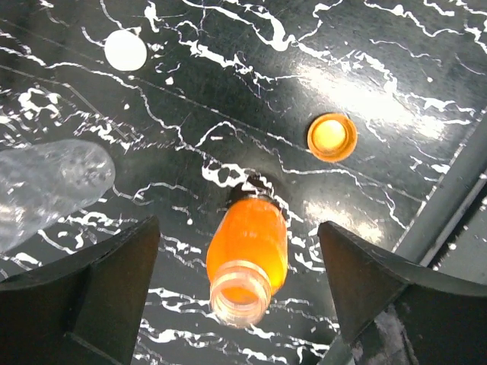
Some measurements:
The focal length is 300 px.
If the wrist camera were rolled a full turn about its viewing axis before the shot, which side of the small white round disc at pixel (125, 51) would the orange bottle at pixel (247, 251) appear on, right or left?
right

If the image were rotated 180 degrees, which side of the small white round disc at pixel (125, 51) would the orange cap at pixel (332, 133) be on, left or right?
left

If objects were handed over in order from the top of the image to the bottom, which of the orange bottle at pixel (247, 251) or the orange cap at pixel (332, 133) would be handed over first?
the orange cap

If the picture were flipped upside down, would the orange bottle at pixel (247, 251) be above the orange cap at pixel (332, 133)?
yes

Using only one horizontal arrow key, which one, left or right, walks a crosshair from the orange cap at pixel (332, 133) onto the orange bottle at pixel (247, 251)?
left

